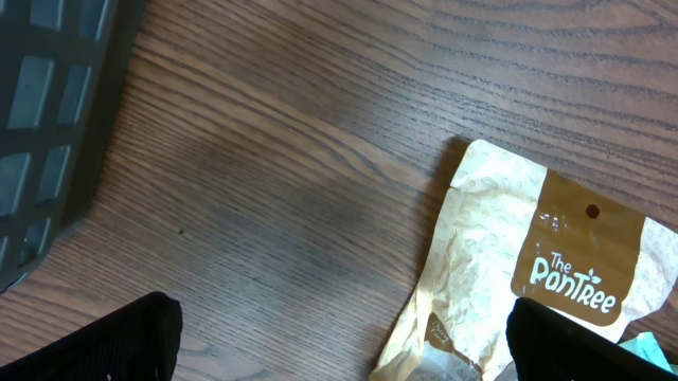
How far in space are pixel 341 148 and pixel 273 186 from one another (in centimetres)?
4.6

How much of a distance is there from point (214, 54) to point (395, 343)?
20.2 cm

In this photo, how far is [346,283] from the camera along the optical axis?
214 millimetres

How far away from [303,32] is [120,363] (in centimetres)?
16.8

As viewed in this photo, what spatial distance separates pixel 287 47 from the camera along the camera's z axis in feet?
0.612

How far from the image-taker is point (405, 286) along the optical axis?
0.700 ft

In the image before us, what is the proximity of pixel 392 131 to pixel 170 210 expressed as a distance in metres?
0.140

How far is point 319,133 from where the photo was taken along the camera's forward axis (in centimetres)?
19.6

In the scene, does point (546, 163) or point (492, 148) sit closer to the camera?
point (492, 148)

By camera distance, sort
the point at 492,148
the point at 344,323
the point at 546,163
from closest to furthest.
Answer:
the point at 492,148 → the point at 546,163 → the point at 344,323

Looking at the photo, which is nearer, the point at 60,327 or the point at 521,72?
the point at 521,72

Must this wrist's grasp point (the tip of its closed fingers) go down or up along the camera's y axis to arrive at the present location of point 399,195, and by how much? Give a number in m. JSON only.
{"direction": "up", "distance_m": 0.032}

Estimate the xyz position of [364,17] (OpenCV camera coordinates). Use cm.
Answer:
(1.3, -9.3, 18.3)

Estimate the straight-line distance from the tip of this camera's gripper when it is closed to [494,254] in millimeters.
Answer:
109

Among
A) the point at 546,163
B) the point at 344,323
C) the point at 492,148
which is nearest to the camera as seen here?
the point at 492,148

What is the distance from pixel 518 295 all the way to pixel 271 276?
0.139m

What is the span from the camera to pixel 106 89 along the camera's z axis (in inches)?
7.11

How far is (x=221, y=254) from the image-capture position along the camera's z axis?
0.212 meters

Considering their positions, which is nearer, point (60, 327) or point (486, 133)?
point (486, 133)

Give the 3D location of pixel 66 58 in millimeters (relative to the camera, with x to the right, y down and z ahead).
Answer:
(-104, -51, 129)

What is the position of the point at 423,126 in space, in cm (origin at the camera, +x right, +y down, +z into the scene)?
(4.7, -3.7, 19.4)

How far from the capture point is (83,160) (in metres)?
0.186

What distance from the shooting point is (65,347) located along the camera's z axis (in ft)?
0.206

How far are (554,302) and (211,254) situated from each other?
194 mm

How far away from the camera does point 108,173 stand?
203mm

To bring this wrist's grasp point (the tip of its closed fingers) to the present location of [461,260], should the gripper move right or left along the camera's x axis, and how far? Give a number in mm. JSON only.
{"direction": "right", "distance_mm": 62}

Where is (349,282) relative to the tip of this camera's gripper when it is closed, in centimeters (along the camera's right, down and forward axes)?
(0.6, 2.2, 11.8)
